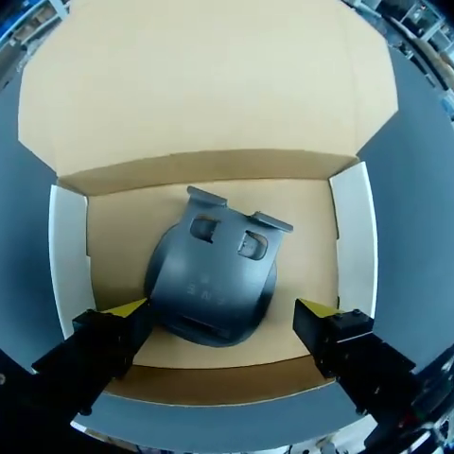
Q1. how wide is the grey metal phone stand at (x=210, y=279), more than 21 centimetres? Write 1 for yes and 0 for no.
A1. 0

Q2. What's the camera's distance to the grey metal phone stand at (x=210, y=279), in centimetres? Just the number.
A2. 11.7

